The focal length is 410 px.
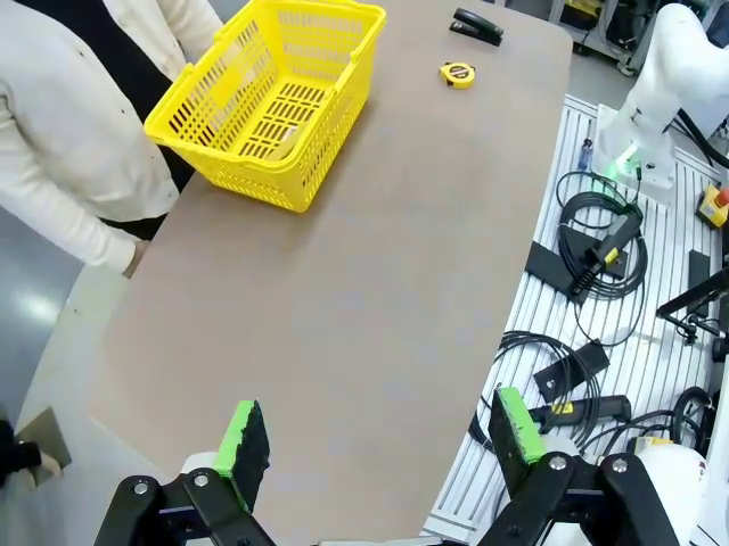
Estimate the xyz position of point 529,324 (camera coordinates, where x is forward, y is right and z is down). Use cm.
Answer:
(72.5, 29.7, 6.4)

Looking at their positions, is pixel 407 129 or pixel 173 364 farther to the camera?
pixel 407 129

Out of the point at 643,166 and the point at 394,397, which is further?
the point at 643,166

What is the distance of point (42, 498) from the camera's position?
4.342ft

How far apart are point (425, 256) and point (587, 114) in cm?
65.5

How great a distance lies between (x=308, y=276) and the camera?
2.031ft

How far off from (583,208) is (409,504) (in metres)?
0.68

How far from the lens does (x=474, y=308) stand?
59.1 centimetres

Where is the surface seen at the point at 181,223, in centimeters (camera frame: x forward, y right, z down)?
(66.3, -32.9, -11.8)

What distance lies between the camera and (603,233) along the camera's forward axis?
766 mm

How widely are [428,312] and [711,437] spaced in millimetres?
663

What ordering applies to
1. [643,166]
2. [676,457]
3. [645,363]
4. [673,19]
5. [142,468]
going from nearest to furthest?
[676,457]
[673,19]
[645,363]
[643,166]
[142,468]

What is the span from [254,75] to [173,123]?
0.20 meters

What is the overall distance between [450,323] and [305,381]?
0.23 meters

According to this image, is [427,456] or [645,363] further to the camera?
[645,363]

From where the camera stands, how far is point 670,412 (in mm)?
624

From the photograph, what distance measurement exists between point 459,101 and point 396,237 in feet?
1.03

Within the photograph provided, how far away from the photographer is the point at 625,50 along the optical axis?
5.551 ft

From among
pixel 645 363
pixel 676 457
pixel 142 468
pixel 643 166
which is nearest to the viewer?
pixel 676 457

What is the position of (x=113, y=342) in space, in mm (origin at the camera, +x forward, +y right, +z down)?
(603, -436, 89)

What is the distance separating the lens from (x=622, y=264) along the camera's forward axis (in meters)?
0.73

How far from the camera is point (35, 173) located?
48.9 cm

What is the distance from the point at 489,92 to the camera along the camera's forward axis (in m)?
0.71
